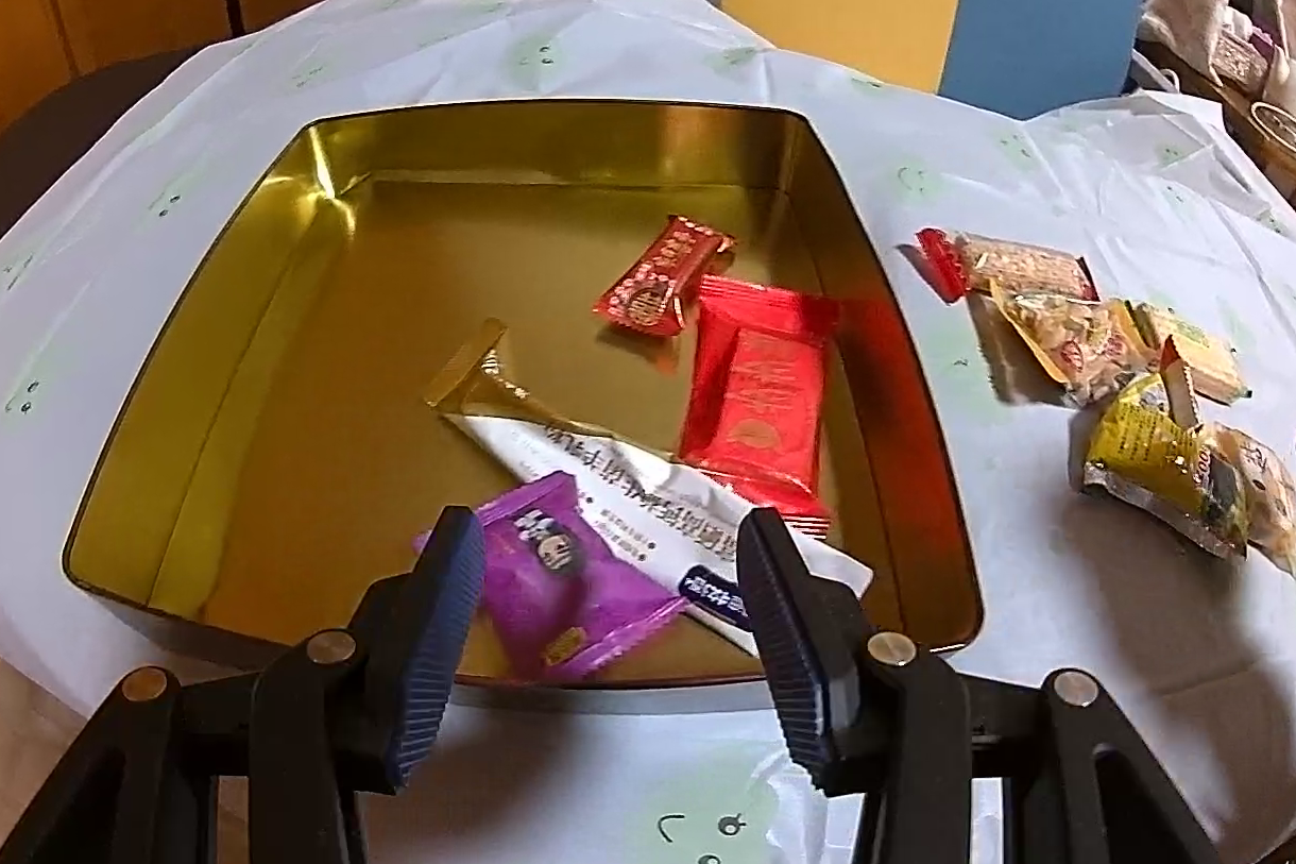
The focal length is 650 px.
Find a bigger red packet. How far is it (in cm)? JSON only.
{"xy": [763, 392], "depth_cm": 23.8}
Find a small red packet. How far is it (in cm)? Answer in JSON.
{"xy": [659, 276], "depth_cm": 27.4}
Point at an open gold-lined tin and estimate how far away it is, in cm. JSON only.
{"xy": [200, 368], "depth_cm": 23.6}
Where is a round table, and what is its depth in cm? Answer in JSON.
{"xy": [624, 828], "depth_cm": 15.3}
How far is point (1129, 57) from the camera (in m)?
0.780
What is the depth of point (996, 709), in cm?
6.5
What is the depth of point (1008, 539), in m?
0.214
